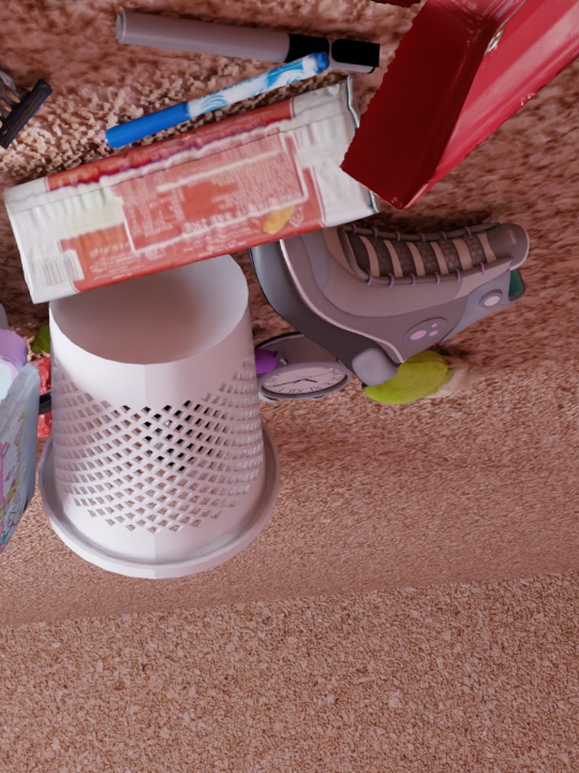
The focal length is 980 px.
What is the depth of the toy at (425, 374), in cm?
97.1
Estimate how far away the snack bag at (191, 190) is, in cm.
59.0
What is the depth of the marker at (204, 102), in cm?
53.8
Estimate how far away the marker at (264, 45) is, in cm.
50.8
